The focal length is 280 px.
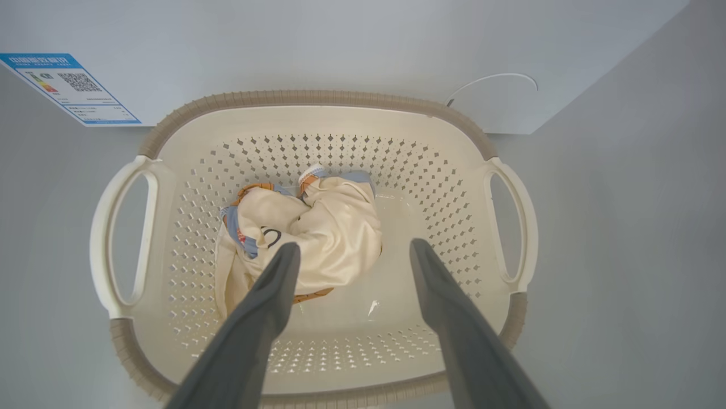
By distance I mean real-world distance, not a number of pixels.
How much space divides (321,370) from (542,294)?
268 millimetres

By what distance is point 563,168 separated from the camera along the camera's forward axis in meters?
0.388

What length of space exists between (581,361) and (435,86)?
13.37 inches

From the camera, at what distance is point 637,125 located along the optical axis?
437 millimetres

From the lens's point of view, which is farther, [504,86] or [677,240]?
[677,240]

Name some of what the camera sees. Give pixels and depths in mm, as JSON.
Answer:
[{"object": "blue label", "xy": [71, 88], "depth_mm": 241}, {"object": "garment", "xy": [329, 227], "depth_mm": 228}, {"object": "basket", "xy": [317, 97], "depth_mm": 232}]

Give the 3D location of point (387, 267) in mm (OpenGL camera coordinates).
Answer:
(27, -75, -312)

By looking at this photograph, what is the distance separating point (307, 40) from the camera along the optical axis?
0.218 m

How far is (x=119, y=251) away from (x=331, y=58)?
29.4 centimetres

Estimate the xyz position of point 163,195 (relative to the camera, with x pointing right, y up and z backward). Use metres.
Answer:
(-0.147, 0.004, -0.204)

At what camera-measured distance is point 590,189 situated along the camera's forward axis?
382 millimetres

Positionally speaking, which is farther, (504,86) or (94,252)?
(504,86)

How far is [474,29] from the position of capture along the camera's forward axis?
215mm

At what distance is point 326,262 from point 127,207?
250 mm

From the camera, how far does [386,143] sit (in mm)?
272

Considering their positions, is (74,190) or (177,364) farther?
(74,190)

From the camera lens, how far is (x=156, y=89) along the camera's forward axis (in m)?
0.255

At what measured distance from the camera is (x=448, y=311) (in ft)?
0.244
